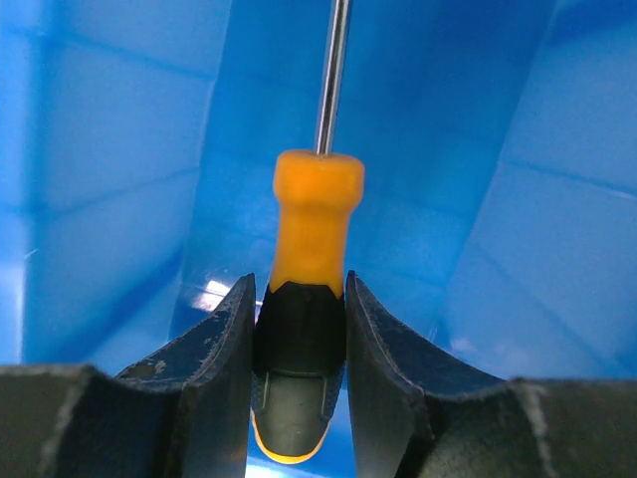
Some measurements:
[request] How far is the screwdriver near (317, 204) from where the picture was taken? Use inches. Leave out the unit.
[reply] 4.7
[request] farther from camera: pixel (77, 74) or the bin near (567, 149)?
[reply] bin near (567, 149)
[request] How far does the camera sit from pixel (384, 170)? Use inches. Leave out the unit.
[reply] 7.5
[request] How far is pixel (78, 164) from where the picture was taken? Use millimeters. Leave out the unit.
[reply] 100
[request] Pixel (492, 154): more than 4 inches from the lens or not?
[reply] Yep.
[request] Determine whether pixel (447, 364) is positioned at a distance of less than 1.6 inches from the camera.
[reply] Nope.
